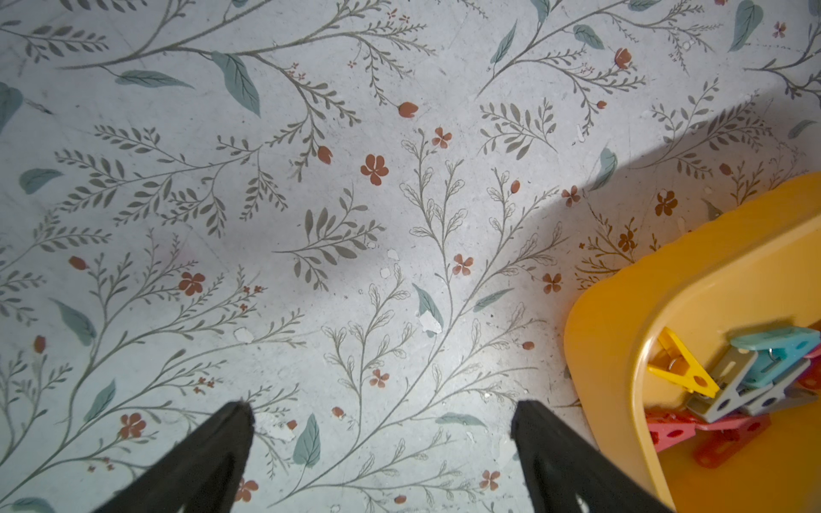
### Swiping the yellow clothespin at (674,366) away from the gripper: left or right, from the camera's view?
right

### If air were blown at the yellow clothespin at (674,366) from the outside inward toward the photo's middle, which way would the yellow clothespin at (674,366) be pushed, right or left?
left

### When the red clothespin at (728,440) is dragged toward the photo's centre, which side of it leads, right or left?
left

